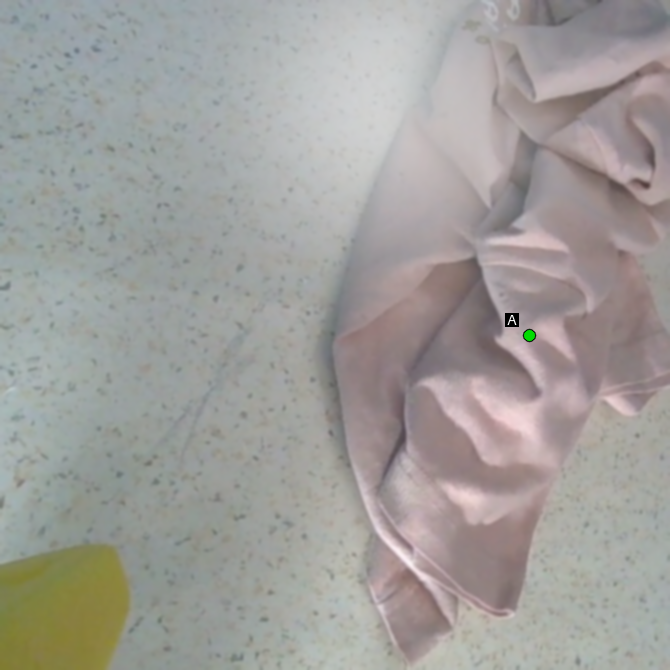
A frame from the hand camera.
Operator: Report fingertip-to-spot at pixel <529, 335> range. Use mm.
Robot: 186 mm
